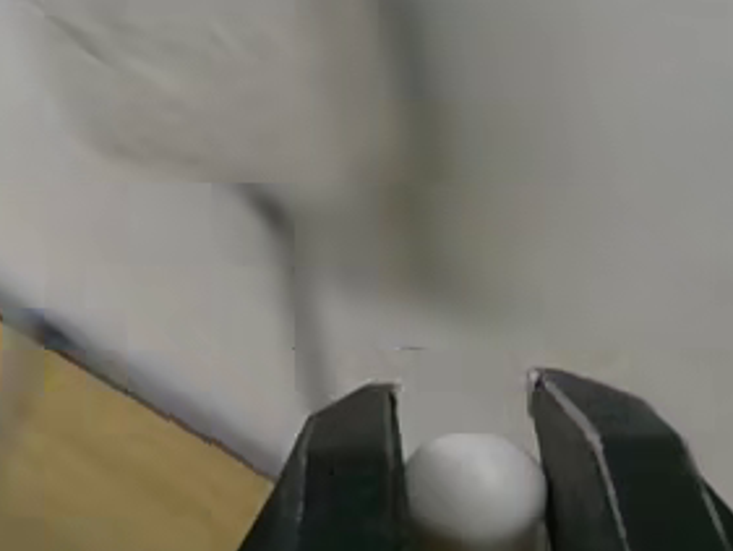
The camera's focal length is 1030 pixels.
**How far from the point at (x=309, y=494) is the spot near (x=473, y=484)?**
around 0.7 inches

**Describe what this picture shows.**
Two dark gripper jaws with a rounded white object between them are seen against a blurry pale grey surface, with a yellowish-tan area at the lower left.

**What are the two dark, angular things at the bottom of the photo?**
They are the jaws of a gripper.

**Which one is more in the foreground, the spot near (x=473, y=484) or the point at (x=489, y=95)?**
the spot near (x=473, y=484)

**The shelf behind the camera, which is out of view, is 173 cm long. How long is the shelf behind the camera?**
The shelf behind the camera is 173 cm long.

**Range to the point at (x=444, y=79)?**
around 8.6 inches

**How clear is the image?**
The image is poor quality, with heavy blur across most of the background.

